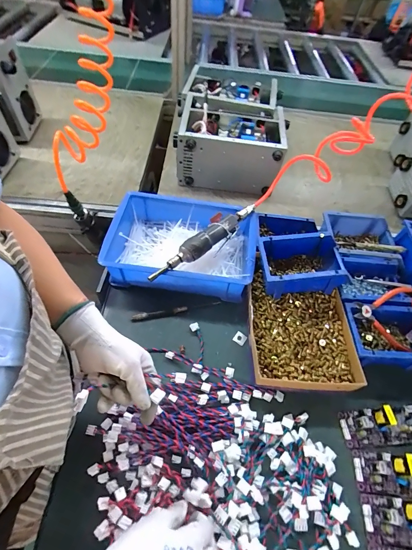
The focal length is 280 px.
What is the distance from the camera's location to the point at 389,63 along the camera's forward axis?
2.08m

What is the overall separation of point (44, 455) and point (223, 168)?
716 millimetres

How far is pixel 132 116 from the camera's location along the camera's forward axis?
42.79 inches

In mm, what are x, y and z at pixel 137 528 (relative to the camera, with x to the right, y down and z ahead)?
(-75, 277, 310)

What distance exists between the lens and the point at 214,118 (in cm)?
78.3

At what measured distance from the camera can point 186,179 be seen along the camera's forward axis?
0.81 meters

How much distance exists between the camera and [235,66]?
1.41m

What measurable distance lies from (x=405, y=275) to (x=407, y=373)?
0.767ft

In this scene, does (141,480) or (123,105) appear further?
(123,105)

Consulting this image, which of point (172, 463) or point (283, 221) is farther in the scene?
point (283, 221)

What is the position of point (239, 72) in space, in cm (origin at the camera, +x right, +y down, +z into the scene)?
(16.6, -100.8, 141.2)

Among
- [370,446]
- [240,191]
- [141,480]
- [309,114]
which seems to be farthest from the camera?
[309,114]

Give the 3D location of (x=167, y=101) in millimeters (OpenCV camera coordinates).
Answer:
(-157, -704, 1148)

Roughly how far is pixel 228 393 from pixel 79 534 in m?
0.27

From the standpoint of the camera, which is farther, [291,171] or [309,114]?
[309,114]

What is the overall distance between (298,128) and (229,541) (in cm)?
120.7

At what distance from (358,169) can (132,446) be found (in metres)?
1.11

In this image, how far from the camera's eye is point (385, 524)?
390 millimetres

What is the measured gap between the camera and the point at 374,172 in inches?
40.68

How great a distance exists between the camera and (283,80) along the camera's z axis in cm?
141.8

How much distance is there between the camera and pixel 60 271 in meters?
0.37

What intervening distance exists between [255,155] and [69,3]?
5.753 ft

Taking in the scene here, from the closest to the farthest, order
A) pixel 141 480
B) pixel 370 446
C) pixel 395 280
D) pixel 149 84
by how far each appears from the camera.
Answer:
pixel 141 480
pixel 370 446
pixel 395 280
pixel 149 84
